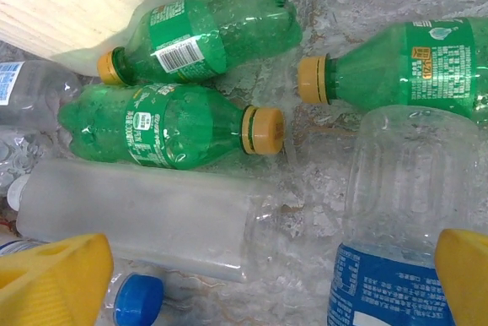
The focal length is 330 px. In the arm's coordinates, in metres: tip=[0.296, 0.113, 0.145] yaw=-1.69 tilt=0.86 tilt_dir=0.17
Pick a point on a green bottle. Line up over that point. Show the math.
Green bottle: pixel (473, 67)
Spot straight below the gripper: (338, 248)
Gap right in the image ≈ 0.081 m
Gap up in the image ≈ 0.080 m
Image right, in the arm's axes = (cos(yaw), sin(yaw)) = (cos(-1.69), sin(-1.69)) = (-0.119, -0.993)
Image up, in the arm's axes = (-sin(yaw), cos(yaw)) = (0.993, -0.119)
Move = gap right · image right + gap up · image up = 0.081 · (-0.119, -0.993) + 0.080 · (0.993, -0.119) = (0.070, -0.090) m
New position = tip + move = (0.296, 0.113) + (0.070, -0.090) = (0.366, 0.023) m
Distance to move = √(0.070² + (-0.090)²) = 0.114 m
Lined up before moving (within 0.02 m)? 0.114 ≥ 0.02, so no
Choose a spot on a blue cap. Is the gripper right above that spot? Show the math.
Blue cap: pixel (139, 298)
Spot straight below the gripper: (338, 248)
Gap right in the image ≈ -0.121 m
Gap up in the image ≈ -0.028 m
Image right, in the arm's axes = (cos(yaw), sin(yaw)) = (cos(-1.69), sin(-1.69)) = (-0.119, -0.993)
Image up, in the arm's axes = (-sin(yaw), cos(yaw)) = (0.993, -0.119)
Move = gap right · image right + gap up · image up = -0.121 · (-0.119, -0.993) + (-0.028) · (0.993, -0.119) = (-0.013, 0.123) m
New position = tip + move = (0.296, 0.113) + (-0.013, 0.123) = (0.283, 0.236) m
Distance to move = √((-0.013)² + 0.123²) = 0.124 m
Lined up (within 0.02 m)? 0.124 ≥ 0.02, so no
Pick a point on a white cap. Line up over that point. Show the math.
White cap: pixel (15, 188)
Spot straight below the gripper: (338, 248)
Gap right in the image ≈ -0.228 m
Gap up in the image ≈ 0.044 m
Image right, in the arm's axes = (cos(yaw), sin(yaw)) = (cos(-1.69), sin(-1.69)) = (-0.119, -0.993)
Image up, in the arm's axes = (-sin(yaw), cos(yaw)) = (0.993, -0.119)
Move = gap right · image right + gap up · image up = -0.228 · (-0.119, -0.993) + 0.044 · (0.993, -0.119) = (0.071, 0.221) m
New position = tip + move = (0.296, 0.113) + (0.071, 0.221) = (0.367, 0.334) m
Distance to move = √(0.071² + 0.221²) = 0.232 m
Lined up before moving (within 0.02 m)? 0.232 ≥ 0.02, so no
